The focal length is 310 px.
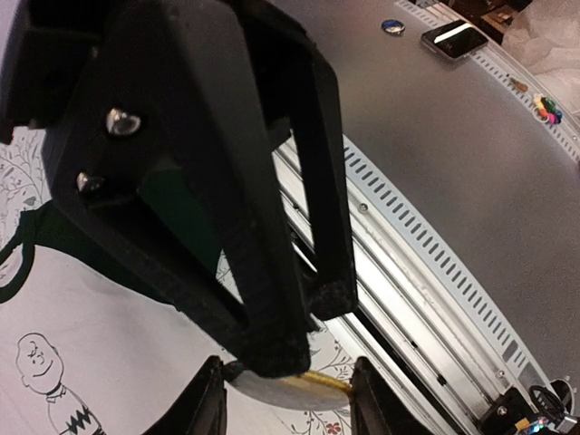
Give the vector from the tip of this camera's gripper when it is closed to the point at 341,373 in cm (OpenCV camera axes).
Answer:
(5.7, 11.9, 20.2)

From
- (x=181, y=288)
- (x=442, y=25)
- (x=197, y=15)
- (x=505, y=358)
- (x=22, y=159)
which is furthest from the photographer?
(x=442, y=25)

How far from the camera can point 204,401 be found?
0.219 feet

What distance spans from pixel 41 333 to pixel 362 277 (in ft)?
1.416

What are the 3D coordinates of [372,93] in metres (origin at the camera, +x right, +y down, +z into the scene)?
(0.126, -0.175, 0.420)

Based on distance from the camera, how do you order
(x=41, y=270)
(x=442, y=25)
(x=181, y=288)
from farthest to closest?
(x=442, y=25) > (x=41, y=270) > (x=181, y=288)

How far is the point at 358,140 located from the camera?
0.392 meters

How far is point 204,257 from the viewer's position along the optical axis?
1.108 feet

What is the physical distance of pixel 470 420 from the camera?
0.870ft

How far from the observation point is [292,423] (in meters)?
0.277

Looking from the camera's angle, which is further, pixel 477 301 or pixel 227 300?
pixel 477 301

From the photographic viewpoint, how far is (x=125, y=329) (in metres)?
0.313

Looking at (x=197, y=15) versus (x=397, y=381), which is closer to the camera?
(x=197, y=15)

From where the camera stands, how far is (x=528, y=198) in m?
0.357

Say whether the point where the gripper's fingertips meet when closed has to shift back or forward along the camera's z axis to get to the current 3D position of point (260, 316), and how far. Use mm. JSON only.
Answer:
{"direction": "back", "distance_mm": 36}

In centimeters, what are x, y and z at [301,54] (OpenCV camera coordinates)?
(0.4, -4.7, 8.4)

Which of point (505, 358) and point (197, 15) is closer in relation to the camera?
point (197, 15)

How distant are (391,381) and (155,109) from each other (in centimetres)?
34.4

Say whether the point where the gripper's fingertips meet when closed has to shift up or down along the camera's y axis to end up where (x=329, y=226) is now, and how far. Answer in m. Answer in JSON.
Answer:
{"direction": "up", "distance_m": 0.049}

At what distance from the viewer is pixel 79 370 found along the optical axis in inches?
11.54

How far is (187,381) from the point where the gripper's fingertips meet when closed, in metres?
0.265

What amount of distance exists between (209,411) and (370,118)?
40.5cm

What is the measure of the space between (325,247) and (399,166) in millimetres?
328

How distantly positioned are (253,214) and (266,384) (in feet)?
0.190

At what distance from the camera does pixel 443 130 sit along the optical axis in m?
0.396

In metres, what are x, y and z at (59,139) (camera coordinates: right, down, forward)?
(-0.056, -0.018, 0.060)

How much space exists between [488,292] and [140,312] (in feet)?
1.371
